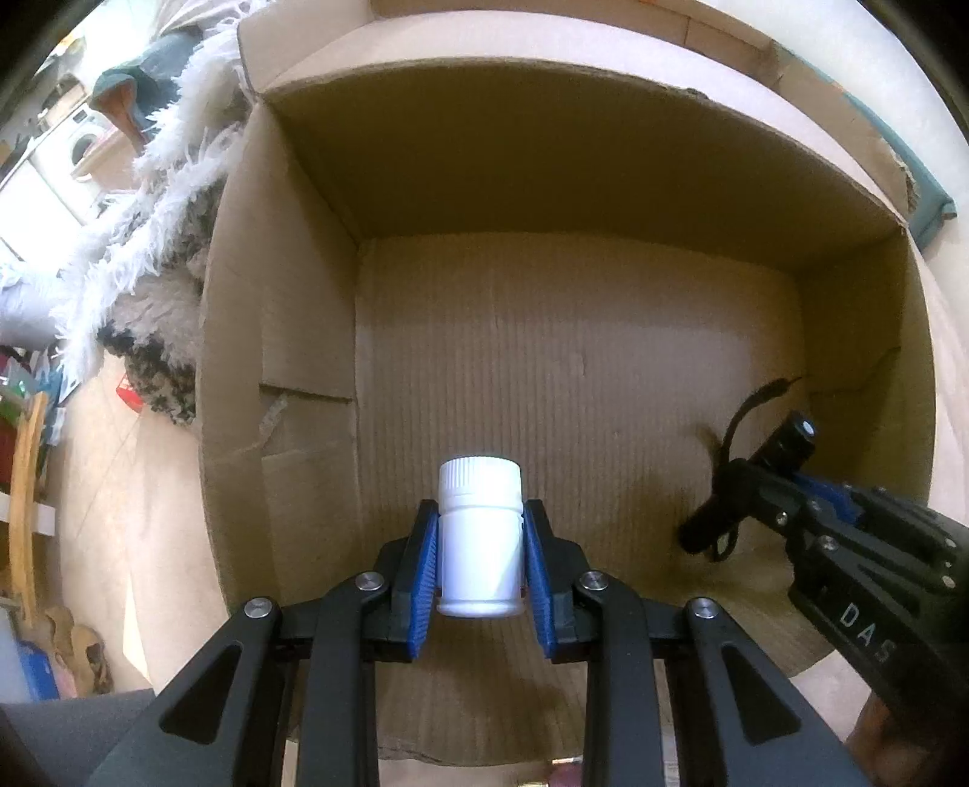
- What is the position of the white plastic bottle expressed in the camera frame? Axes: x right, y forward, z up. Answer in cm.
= (0.0, 9.6, -3.4)
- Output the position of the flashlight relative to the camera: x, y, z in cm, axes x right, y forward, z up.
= (11.2, 10.4, -1.2)
